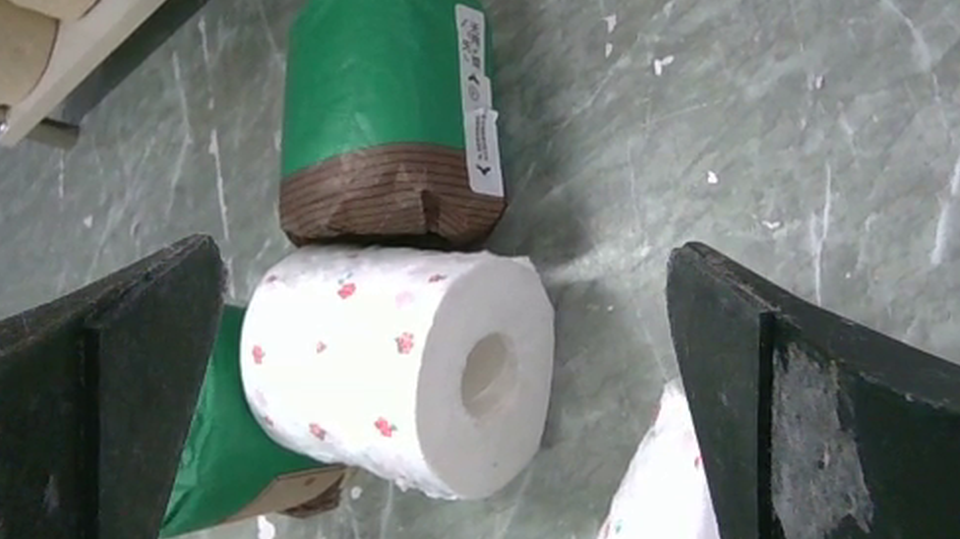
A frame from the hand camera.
[INFO] true distance the green roll @ [390, 119] to the white roll @ [400, 364] (centimeters): 11.6
[INFO] length of the white roll @ [400, 364] (centimeters): 14.8
[INFO] the white roll @ [400, 364] est. width (centimeters): 9.9
[INFO] the green roll @ [390, 119] depth estimate (centimeters): 36.6
[INFO] the white roll @ [400, 364] camera range (centimeters): 31.4
